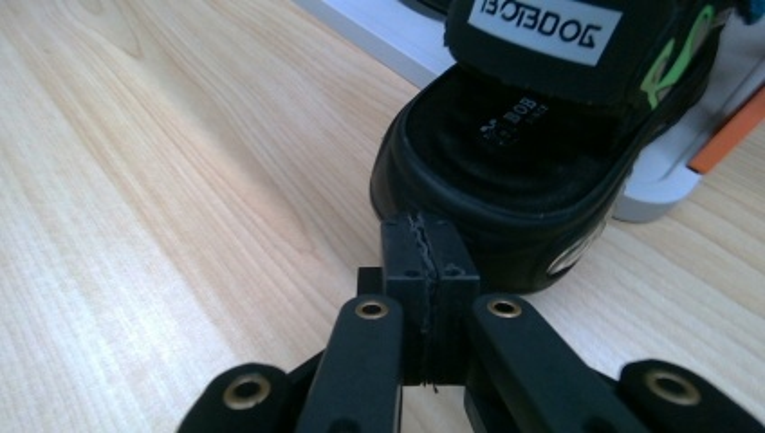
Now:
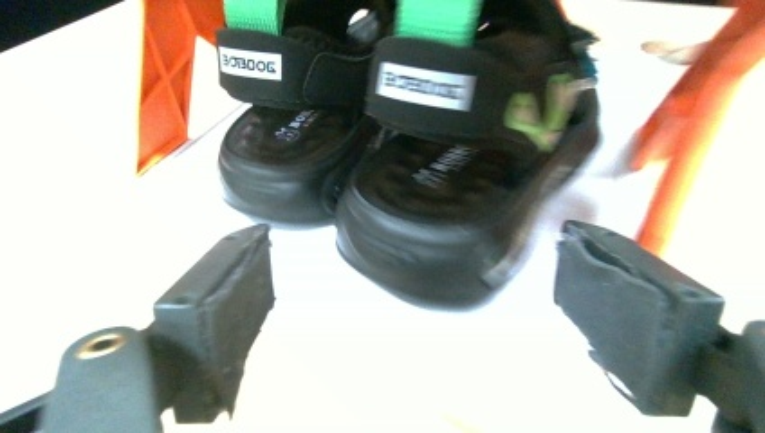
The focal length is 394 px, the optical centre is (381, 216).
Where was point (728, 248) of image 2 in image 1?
out of view
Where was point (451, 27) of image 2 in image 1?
out of view
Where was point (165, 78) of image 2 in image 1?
out of view
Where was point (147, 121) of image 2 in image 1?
out of view
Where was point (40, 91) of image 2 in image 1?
out of view
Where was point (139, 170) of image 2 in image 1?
out of view
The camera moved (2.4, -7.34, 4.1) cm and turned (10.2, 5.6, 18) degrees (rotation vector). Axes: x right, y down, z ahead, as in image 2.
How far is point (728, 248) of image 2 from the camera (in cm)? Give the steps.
Match in image 1: out of view, so can't triangulate
Estimated depth ~ 16.4 cm
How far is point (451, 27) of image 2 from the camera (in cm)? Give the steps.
Match in image 1: out of view, so can't triangulate
Estimated depth ~ 10.7 cm
